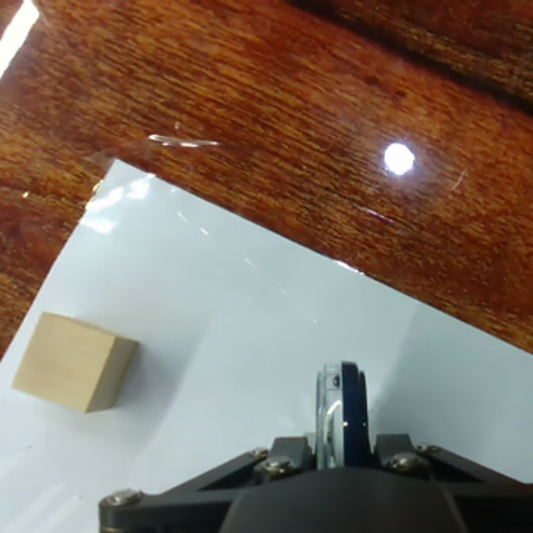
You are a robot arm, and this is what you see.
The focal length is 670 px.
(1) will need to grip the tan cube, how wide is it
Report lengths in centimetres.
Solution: 3.8
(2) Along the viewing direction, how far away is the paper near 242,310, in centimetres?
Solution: 28.6
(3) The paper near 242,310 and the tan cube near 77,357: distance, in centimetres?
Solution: 6.7
